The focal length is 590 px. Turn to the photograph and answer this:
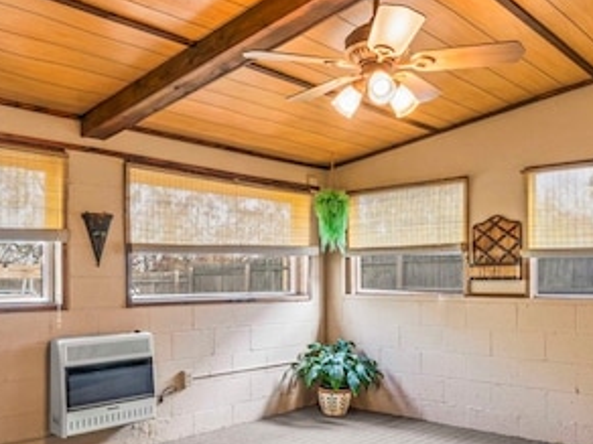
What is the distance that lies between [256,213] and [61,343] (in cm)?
209

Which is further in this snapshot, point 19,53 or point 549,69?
point 549,69

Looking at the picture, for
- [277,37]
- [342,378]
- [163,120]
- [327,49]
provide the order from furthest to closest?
[342,378] → [163,120] → [327,49] → [277,37]

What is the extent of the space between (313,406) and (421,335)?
127 centimetres

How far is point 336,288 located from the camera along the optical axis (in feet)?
18.8

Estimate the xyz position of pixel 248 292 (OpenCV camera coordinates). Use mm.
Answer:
(-431, 651, 5165)

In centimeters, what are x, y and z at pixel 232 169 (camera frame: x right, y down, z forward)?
(-55, -42, 501)

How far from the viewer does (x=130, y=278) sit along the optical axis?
421cm

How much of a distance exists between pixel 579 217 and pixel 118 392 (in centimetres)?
351

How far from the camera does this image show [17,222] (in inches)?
144

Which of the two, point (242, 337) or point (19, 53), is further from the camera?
point (242, 337)

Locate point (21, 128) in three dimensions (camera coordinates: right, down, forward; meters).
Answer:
(-1.75, -0.58, 3.74)

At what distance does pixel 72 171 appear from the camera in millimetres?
3971

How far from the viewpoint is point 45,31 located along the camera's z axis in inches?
118

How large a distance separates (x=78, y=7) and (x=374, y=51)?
1.41 metres

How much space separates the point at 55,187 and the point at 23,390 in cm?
133

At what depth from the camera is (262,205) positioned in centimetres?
525

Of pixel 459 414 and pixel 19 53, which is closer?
pixel 19 53

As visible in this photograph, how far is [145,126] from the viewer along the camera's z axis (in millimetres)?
4371

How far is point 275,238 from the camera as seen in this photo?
5.32 meters

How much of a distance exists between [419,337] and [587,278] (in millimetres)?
1404

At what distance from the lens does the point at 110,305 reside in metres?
4.09

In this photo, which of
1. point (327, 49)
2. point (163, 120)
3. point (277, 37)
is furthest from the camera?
point (163, 120)
